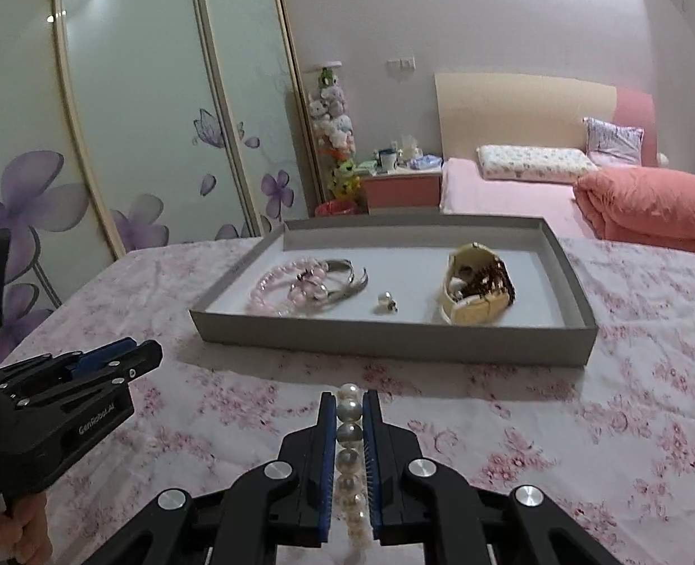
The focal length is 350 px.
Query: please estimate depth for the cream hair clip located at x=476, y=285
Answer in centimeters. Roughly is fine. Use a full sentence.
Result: The camera sees the cream hair clip located at x=476, y=285 at a depth of 28cm.
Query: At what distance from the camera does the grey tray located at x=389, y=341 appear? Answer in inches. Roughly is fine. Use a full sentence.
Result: In this image, the depth of the grey tray located at x=389, y=341 is roughly 9in.
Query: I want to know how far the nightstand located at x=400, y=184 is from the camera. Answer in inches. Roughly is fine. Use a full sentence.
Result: The range from the camera to the nightstand located at x=400, y=184 is 74in.
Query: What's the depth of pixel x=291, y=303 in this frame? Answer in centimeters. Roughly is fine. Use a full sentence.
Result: The camera sees pixel x=291, y=303 at a depth of 31cm.
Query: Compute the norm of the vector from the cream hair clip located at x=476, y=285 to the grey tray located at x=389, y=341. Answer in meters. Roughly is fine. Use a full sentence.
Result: The straight-line distance between the cream hair clip located at x=476, y=285 and the grey tray located at x=389, y=341 is 0.10m.
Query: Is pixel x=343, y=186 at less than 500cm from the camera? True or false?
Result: True
